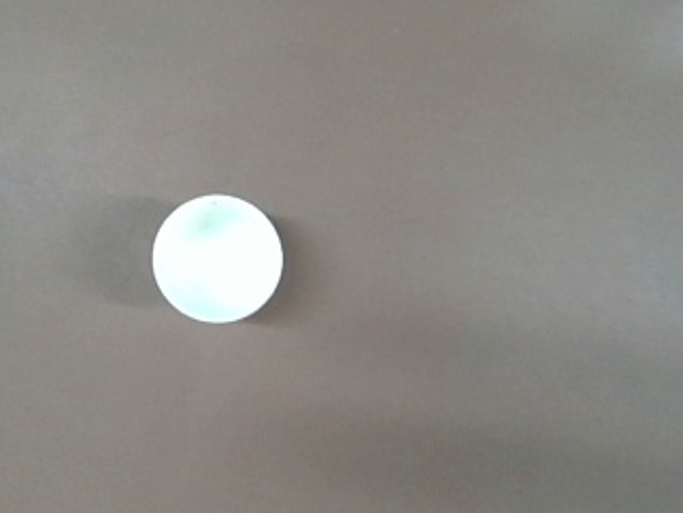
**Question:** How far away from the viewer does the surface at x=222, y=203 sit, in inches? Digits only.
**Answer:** 19.5

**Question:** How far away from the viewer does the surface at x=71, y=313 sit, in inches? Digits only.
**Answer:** 22.0

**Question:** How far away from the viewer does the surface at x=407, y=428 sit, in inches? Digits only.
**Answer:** 23.3

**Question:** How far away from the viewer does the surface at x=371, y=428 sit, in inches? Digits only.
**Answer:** 23.2

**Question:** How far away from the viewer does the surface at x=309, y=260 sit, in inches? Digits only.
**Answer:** 23.0

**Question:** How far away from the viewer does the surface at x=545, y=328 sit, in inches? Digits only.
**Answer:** 23.9

